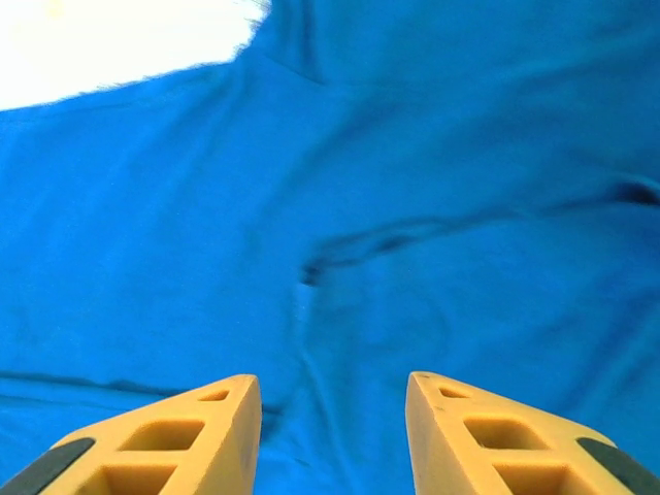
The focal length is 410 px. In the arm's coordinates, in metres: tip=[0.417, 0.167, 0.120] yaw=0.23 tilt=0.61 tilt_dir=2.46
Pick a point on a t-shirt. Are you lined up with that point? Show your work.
T-shirt: at (411, 155)
Spot straight below the gripper: (417, 323)
Offset right in the picture ≈ -0.001 m
Offset up in the picture ≈ 0.075 m
Picture right, in the arm's axes = (cos(yaw), sin(yaw)) = (cos(0.23), sin(0.23)) = (0.974, 0.228)
Picture up, in the arm's axes = (-sin(yaw), cos(yaw)) = (-0.228, 0.974)
Move = offset right * picture right + offset up * picture up = -0.001 * (0.974, 0.228) + 0.075 * (-0.228, 0.974) = (-0.018, 0.073) m
Target = tip + move = (0.417, 0.167) + (-0.018, 0.073) = (0.399, 0.240) m
Distance to move = sqrt((-0.018)^2 + 0.073^2) = 0.075 m
Lined up (within 0.02 m)? 0.075 >= 0.02, so no
